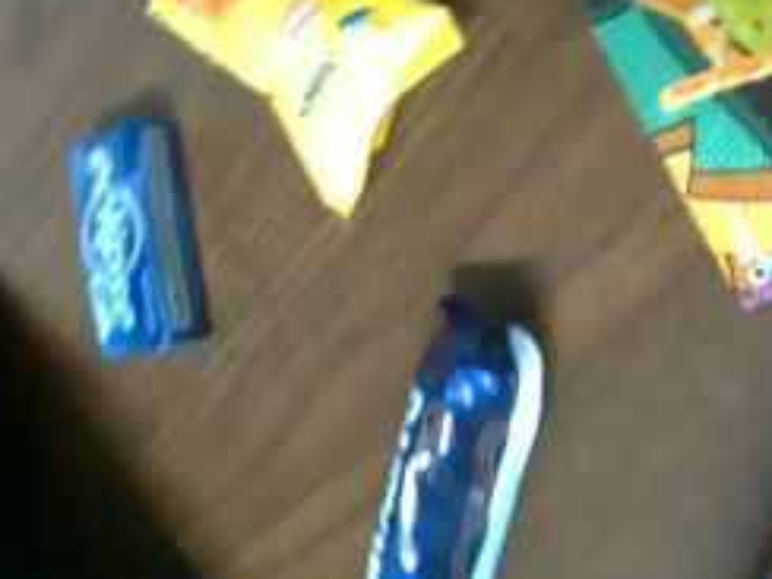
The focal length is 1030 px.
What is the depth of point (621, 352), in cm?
26.2
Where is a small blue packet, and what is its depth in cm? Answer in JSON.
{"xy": [476, 390], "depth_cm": 25.9}
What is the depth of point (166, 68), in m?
0.359
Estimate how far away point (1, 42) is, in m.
0.417
